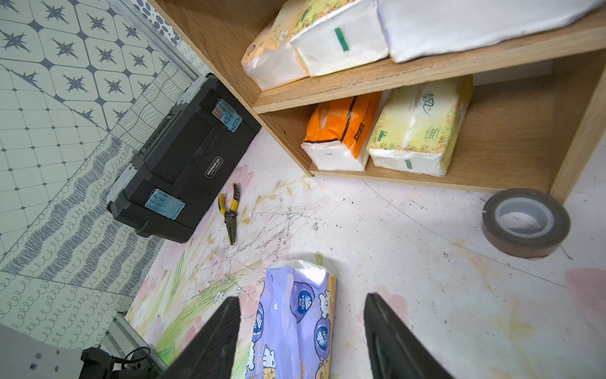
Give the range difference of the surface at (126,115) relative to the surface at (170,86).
-10.5 cm
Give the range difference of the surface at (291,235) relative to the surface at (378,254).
9.9 cm
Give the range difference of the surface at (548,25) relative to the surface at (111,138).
-49.4 cm
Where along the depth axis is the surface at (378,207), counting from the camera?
30.9 cm
